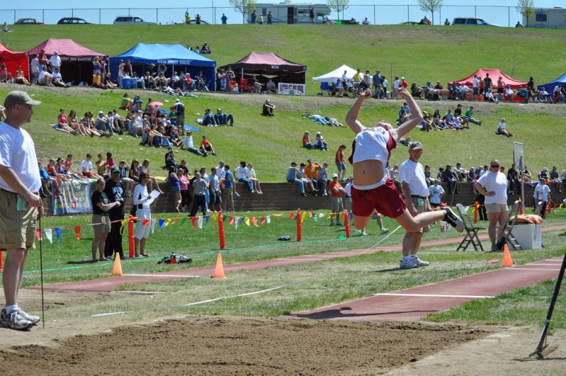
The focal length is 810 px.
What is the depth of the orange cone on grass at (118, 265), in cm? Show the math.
Endpoints: (116, 253), (119, 275)
Physical span: about 40.2 cm
Span in the image = sqrt((119 - 116)^2 + (275 - 253)^2) = 22 px
Depth = focal length * physical span / span in the image = 810 * 40.2 / 22 = 1480.1 cm
